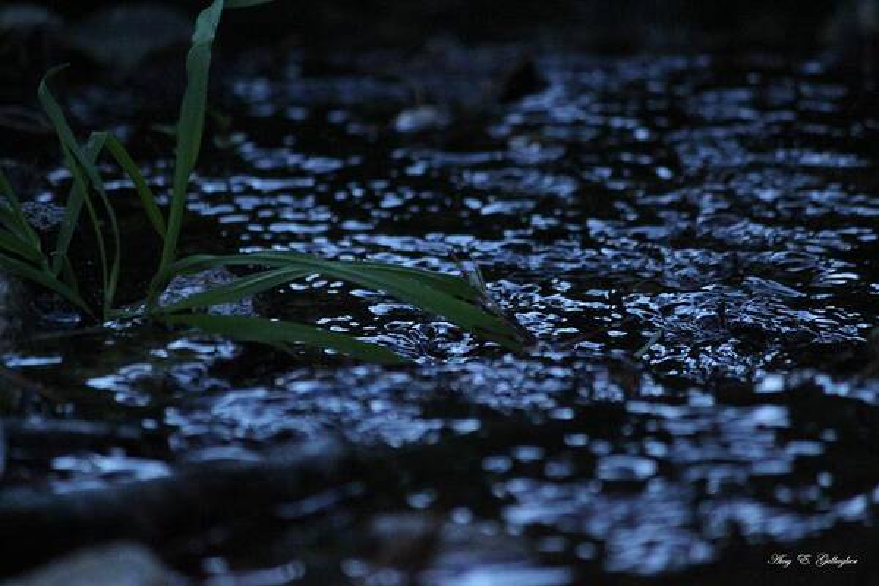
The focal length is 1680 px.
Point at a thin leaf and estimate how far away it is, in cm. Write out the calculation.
Pixel: (381, 282)
Endpoints: (176, 264), (516, 328)
Apparent size = √((516 - 176)² + (328 - 264)²) = 346 px
Physical size ≈ 19.0 cm
Distance = focal length × physical size / apparent size = 1680 × 19.0 / 346 = 92.3 cm
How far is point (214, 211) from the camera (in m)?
1.284
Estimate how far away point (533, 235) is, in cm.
122.2
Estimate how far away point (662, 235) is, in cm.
121.3
